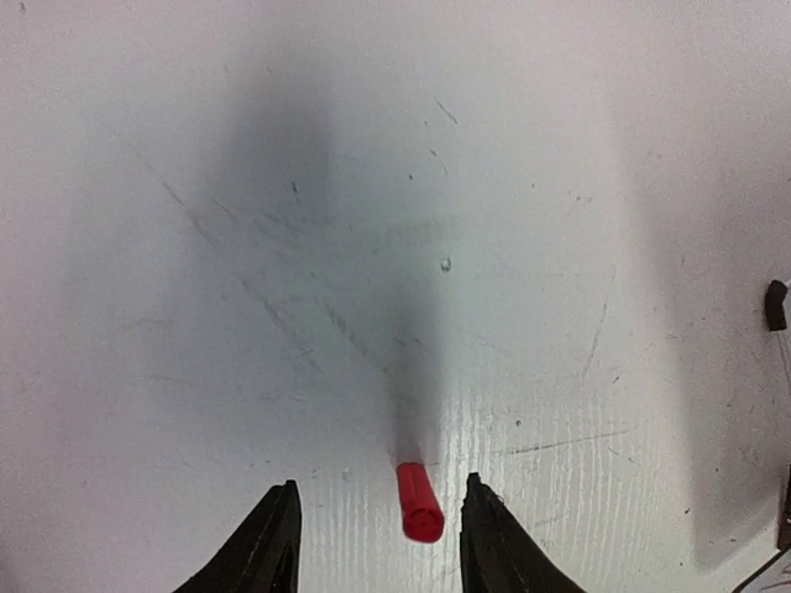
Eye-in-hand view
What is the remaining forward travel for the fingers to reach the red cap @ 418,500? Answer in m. 0.014
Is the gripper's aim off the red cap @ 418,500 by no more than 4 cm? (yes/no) yes
